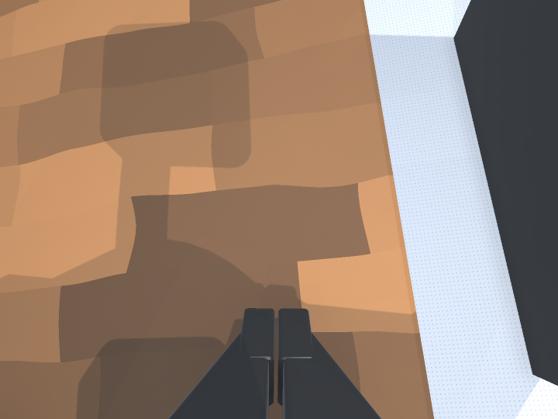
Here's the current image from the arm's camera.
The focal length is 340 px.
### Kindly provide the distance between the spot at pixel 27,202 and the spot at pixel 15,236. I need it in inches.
About 0.6 inches.

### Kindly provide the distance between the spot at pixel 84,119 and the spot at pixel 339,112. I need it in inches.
About 4.3 inches.

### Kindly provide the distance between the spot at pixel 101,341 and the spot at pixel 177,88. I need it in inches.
About 4.0 inches.

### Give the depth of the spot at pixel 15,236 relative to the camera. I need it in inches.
Close to 5.5 inches.

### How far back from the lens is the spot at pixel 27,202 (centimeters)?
14.3 centimeters or so.

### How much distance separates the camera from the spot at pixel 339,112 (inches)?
About 5.0 inches from the camera.

